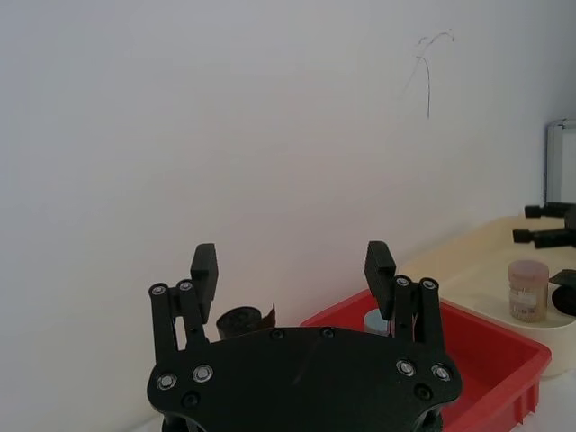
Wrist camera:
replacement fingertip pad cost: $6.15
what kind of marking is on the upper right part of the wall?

thin dark curved scribble lines

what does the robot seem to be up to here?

probably picking or sorting items into bins

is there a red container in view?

yes, a red one

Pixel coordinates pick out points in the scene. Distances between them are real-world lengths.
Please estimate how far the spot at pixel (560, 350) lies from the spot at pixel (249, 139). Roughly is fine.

46 cm

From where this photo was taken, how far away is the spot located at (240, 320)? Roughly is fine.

36 cm

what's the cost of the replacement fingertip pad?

$6.15

